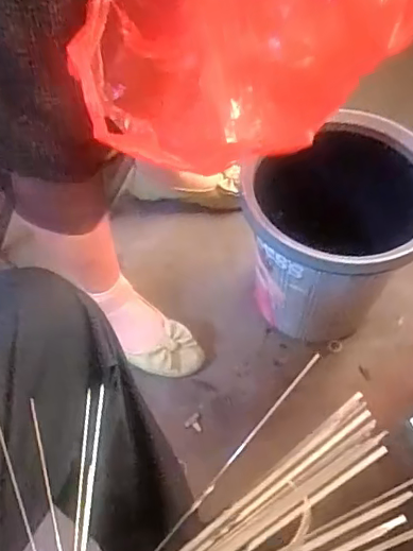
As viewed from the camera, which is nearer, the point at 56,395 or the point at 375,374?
the point at 56,395

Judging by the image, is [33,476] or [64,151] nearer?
[33,476]

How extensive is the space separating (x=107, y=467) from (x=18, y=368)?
13.9cm

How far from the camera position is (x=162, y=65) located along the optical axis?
0.620 metres

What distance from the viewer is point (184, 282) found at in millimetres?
1037

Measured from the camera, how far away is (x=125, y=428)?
0.527 m

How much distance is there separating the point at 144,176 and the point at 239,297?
0.271 m

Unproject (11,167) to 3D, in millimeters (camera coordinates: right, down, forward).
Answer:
(-225, -124, 693)

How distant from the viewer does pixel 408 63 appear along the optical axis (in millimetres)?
1180

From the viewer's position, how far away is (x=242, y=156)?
1.915 feet

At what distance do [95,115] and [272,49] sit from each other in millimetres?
234

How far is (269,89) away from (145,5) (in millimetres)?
164

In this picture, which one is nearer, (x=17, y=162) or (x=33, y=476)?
(x=33, y=476)

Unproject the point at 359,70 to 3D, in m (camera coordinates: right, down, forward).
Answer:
(0.166, -0.222, 0.668)

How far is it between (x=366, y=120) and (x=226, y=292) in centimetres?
35.6

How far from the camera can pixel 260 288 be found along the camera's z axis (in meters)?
0.916

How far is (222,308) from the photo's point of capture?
3.297 ft

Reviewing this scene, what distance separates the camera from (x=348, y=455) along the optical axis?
11.98 inches

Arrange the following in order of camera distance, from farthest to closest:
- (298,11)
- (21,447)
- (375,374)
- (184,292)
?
(184,292) → (375,374) → (298,11) → (21,447)

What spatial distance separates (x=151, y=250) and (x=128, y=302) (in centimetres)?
16.7

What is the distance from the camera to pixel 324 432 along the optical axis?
305 mm

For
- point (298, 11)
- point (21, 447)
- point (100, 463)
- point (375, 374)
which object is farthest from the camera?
point (375, 374)

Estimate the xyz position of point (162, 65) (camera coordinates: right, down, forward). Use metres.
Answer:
(-0.044, -0.213, 0.620)
